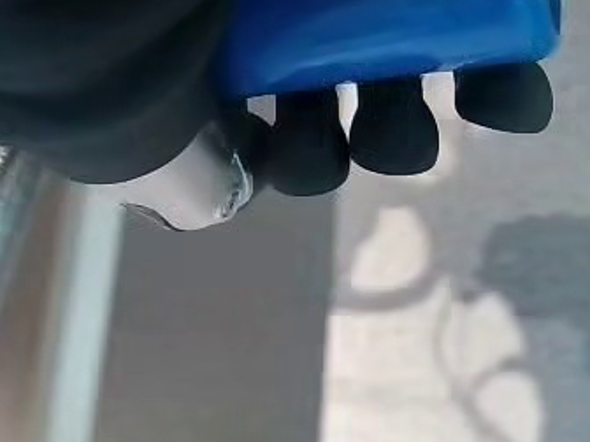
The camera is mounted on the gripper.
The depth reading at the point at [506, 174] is 0.429m.
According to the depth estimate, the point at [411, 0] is 0.077m from the camera.
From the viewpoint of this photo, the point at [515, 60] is 0.078m away.
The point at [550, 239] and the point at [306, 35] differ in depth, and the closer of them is the point at [306, 35].
